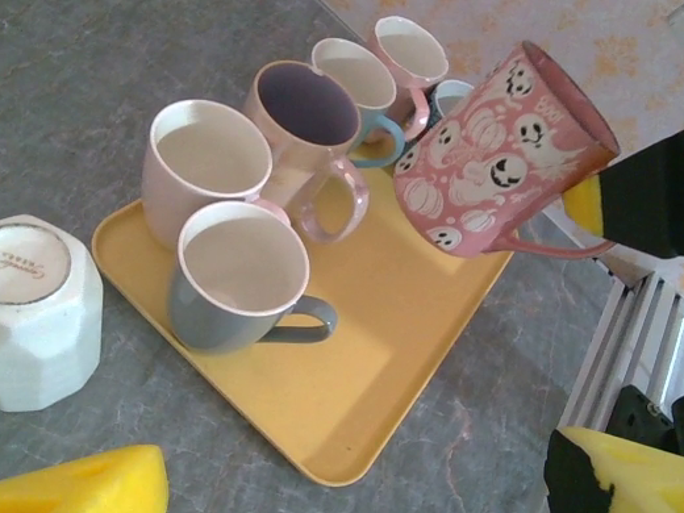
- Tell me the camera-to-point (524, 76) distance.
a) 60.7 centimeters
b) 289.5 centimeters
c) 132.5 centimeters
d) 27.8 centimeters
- d
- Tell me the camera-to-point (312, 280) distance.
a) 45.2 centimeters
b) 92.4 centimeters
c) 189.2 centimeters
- a
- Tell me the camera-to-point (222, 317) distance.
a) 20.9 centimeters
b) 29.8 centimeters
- b
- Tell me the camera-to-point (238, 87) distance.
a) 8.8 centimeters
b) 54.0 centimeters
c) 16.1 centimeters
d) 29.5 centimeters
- b
